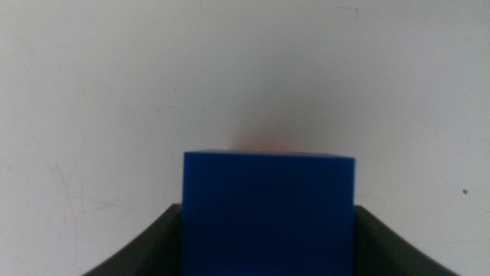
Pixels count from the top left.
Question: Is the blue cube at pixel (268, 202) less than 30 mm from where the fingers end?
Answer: Yes

